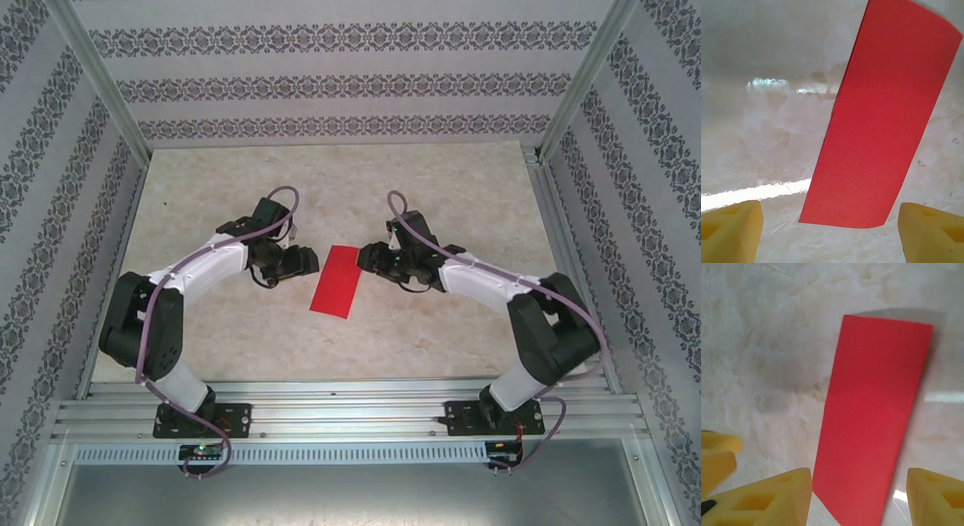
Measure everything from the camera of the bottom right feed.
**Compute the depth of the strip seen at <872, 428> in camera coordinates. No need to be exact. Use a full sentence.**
The depth at the strip seen at <872, 428> is 18 cm.

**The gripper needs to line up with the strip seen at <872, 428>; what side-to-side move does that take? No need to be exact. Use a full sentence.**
Lining my fingers up with the strip seen at <872, 428> takes a sideways move of 1 cm right.

